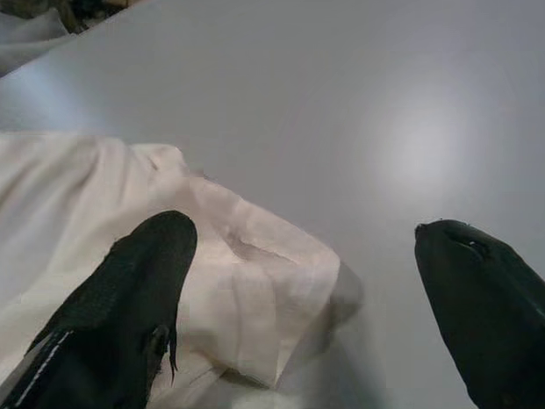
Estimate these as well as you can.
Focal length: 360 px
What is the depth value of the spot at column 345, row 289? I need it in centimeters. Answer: roughly 15.0 cm
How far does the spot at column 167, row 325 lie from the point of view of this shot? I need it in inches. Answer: roughly 3.6 in
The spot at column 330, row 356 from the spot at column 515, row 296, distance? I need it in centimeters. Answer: roughly 8.6 cm
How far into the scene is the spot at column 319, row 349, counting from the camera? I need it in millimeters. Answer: roughly 154 mm
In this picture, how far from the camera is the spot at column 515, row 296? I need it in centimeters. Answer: roughly 6.4 cm
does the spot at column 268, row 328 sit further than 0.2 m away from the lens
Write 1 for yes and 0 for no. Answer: 0
